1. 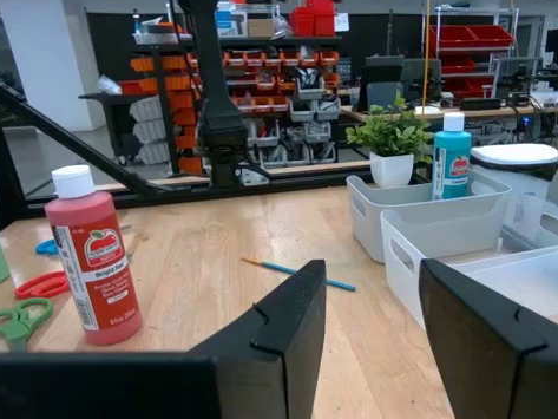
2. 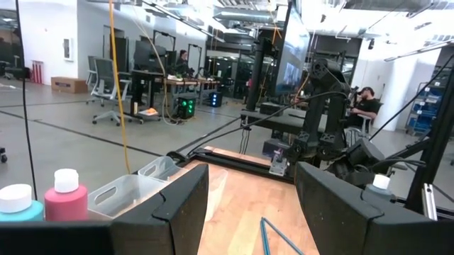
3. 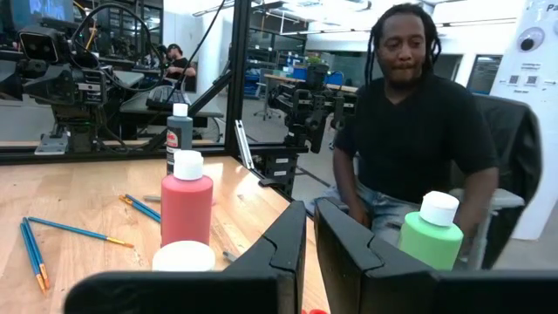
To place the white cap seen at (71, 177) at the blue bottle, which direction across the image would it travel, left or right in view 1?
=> Right
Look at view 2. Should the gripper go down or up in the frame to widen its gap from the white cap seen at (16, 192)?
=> Up
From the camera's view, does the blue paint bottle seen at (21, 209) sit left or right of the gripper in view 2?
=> Left
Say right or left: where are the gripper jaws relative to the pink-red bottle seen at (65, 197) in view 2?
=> Right
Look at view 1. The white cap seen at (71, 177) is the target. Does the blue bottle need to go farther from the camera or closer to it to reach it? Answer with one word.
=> Closer
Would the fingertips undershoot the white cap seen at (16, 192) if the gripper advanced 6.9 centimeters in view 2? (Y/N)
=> Y
